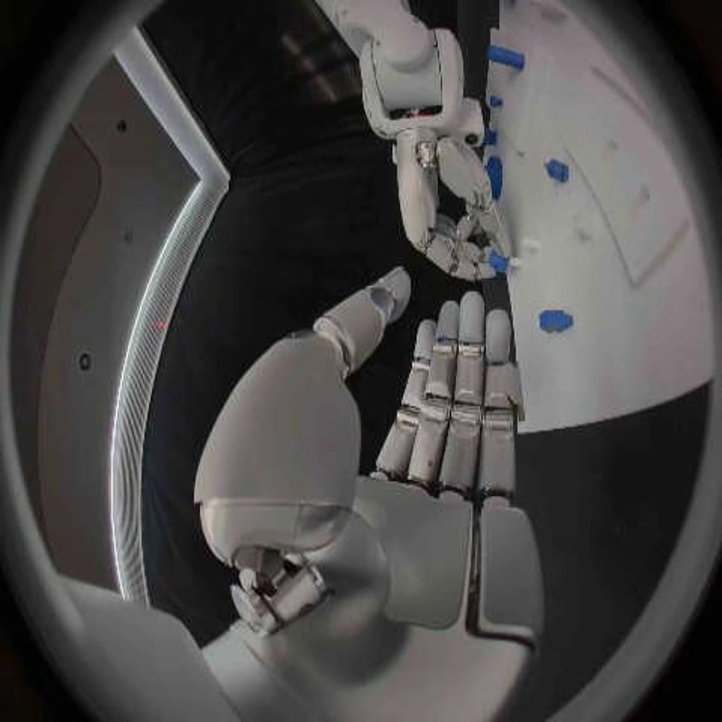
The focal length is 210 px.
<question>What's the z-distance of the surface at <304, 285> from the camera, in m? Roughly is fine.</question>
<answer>0.82 metres</answer>
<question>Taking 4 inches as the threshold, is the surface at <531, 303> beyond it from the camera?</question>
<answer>yes</answer>
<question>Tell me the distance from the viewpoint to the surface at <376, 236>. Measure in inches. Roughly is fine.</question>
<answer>31 inches</answer>
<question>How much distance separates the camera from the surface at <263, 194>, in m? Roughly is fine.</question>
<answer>1.10 metres</answer>
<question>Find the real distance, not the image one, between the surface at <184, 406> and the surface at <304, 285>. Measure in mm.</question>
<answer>853 millimetres</answer>
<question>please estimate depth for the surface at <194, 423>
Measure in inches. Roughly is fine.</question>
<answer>31 inches</answer>
